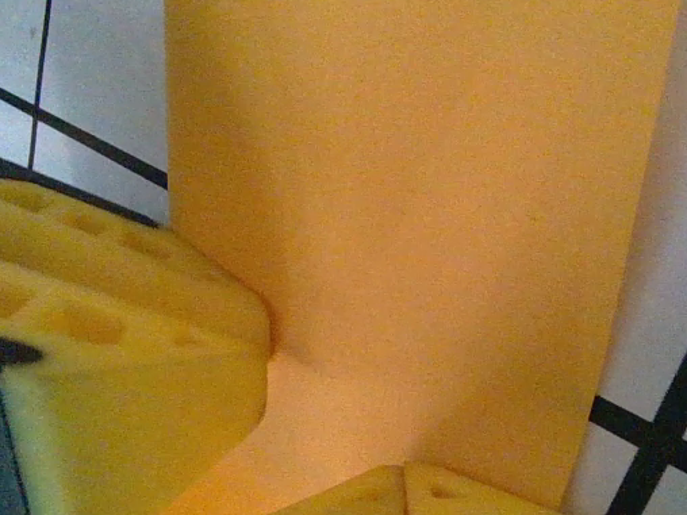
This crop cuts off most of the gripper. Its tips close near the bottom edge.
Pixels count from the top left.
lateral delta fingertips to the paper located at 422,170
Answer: Right by 0.002 meters.
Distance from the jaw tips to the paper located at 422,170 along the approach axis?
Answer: 0.017 meters.
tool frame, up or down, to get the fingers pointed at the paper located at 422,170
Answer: Up.
